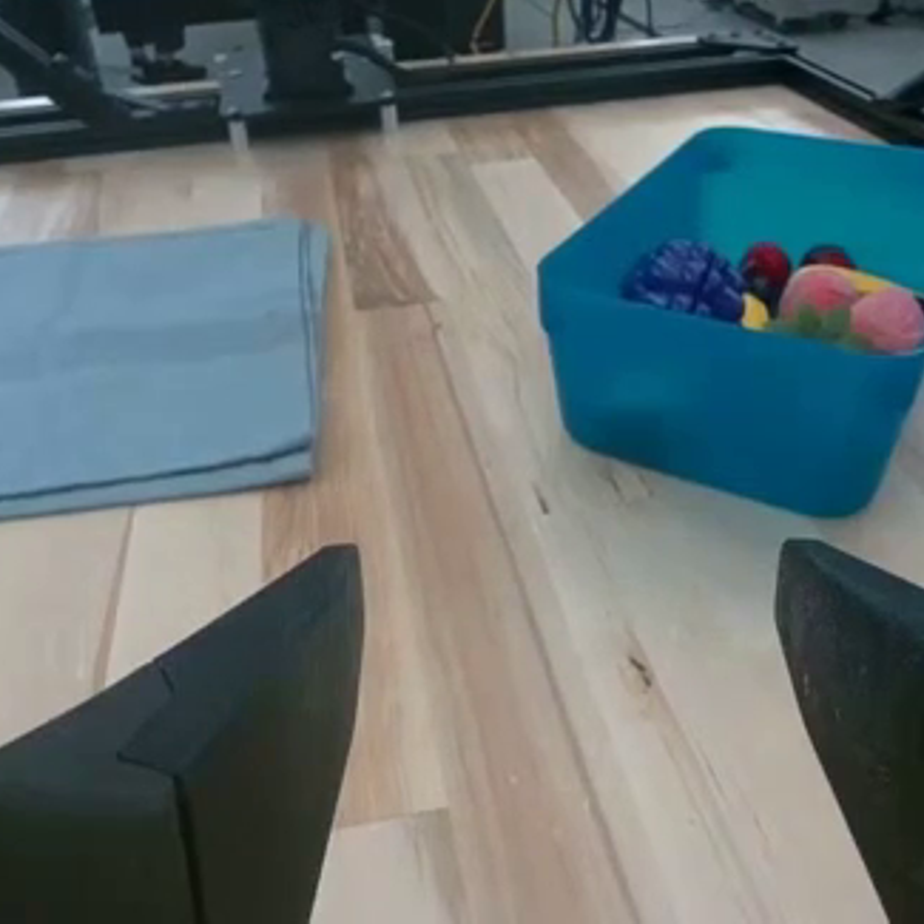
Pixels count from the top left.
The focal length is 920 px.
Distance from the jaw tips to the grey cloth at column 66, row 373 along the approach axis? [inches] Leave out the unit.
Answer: 11
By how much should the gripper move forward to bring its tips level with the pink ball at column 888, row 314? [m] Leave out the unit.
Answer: 0.23
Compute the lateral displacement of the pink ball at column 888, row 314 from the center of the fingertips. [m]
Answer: right 0.14
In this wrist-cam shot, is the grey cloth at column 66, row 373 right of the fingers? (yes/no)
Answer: No
